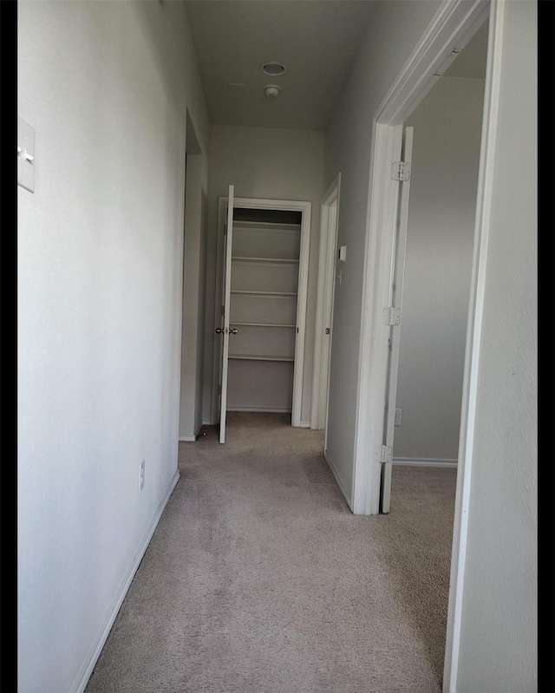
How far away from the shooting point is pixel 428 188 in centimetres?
323

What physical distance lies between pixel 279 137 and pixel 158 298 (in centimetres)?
274

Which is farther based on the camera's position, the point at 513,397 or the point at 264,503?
the point at 264,503

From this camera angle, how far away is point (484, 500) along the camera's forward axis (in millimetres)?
1170

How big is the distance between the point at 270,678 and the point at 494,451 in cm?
94

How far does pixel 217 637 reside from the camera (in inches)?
59.8

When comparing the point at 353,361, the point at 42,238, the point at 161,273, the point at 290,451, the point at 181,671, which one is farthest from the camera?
the point at 290,451

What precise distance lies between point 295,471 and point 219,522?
3.06ft

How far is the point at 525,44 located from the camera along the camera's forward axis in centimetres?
103

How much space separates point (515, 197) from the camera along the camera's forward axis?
106 centimetres

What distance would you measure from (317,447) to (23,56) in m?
3.34

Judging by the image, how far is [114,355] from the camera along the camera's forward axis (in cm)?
151

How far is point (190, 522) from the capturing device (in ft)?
7.65

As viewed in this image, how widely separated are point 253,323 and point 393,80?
295 centimetres

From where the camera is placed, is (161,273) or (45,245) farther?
(161,273)

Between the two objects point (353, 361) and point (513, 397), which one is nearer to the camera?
point (513, 397)

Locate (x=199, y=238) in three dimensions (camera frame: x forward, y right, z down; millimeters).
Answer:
(3658, -629, -869)

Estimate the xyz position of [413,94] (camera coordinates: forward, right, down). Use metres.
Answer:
(2.02, 0.60, -1.12)

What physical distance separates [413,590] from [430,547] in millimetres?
393

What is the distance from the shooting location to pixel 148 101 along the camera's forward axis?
183 centimetres

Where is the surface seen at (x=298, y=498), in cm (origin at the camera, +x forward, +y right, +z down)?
(271, 13, 90)

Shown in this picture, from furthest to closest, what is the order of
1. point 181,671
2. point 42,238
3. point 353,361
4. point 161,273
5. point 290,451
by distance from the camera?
point 290,451 → point 353,361 → point 161,273 → point 181,671 → point 42,238

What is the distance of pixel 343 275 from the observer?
3.13 metres
